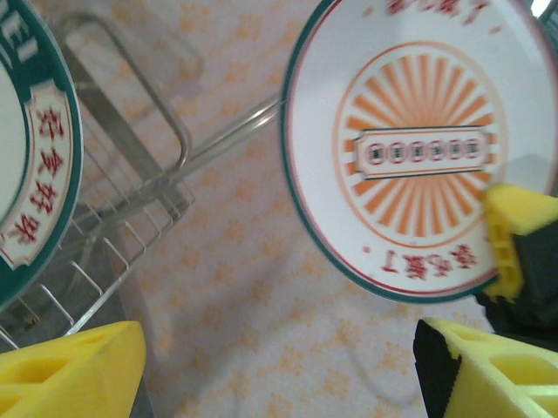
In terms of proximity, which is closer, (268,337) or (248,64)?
(248,64)

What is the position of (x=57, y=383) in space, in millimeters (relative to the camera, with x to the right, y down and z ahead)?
(-40, 32, 62)

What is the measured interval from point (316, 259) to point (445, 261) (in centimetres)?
49.2

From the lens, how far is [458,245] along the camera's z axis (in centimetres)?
19.5

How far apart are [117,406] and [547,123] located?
9.85 inches

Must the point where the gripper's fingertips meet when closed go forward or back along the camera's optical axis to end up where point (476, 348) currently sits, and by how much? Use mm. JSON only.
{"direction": "back", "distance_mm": 22}

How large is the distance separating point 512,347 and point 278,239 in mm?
643

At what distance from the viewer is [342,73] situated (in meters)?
0.16

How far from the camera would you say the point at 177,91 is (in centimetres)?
61.4

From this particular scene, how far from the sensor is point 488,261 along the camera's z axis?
0.643 ft

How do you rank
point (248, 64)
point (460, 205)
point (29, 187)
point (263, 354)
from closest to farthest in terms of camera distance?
point (29, 187)
point (460, 205)
point (248, 64)
point (263, 354)

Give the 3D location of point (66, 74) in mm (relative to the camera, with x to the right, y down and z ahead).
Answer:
(-85, -56, 139)

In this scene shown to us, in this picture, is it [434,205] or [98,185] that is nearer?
[434,205]

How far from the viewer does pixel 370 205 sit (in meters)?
0.18

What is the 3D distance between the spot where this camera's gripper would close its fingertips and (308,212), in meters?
0.08

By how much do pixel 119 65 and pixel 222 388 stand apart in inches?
24.62

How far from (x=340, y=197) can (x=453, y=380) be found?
0.11m

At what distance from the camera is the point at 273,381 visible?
0.66 metres

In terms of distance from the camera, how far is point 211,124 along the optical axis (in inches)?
28.99

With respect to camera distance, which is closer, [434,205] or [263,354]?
[434,205]

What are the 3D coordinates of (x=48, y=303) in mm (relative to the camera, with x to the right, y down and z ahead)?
(-326, 135, 489)

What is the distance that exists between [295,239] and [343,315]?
0.17 meters

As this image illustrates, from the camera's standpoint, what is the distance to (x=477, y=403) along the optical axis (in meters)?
0.06

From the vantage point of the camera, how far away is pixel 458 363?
71 mm

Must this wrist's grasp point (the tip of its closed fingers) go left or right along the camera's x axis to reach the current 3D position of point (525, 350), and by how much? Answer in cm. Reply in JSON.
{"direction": "right", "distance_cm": 5.1}

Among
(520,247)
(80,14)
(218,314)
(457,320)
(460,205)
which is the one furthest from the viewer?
(218,314)

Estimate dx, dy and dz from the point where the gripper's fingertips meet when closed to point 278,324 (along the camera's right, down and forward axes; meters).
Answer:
(0.006, 0.193, 0.587)
